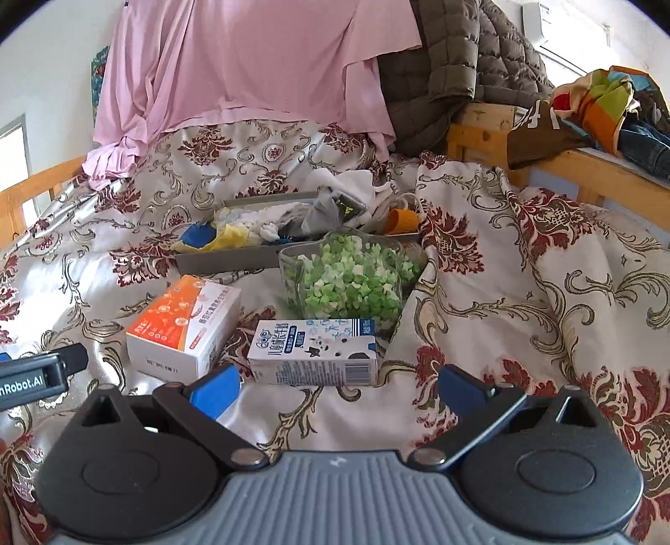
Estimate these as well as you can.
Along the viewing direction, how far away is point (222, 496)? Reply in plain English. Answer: Approximately 43 mm.
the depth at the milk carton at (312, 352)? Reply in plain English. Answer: Somewhere near 259 mm.
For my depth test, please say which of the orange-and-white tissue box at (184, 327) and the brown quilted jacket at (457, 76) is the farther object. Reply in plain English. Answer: The brown quilted jacket sits farther back.
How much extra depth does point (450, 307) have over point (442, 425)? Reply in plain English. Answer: 132 mm, approximately.
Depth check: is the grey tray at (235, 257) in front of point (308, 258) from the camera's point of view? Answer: no
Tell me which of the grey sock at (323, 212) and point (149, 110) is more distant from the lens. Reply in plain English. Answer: Point (149, 110) is further.
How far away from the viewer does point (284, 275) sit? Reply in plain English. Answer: Close to 348 mm.
